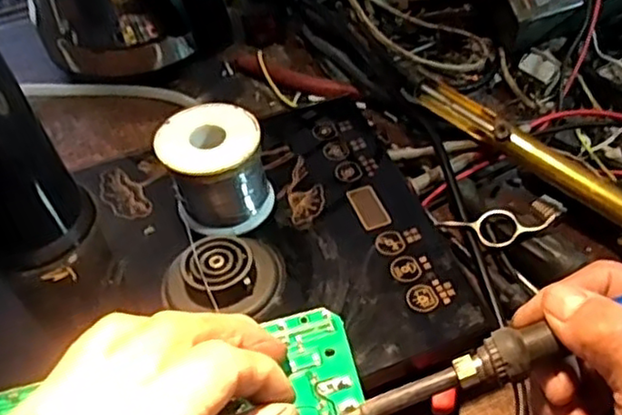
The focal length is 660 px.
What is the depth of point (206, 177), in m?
0.328
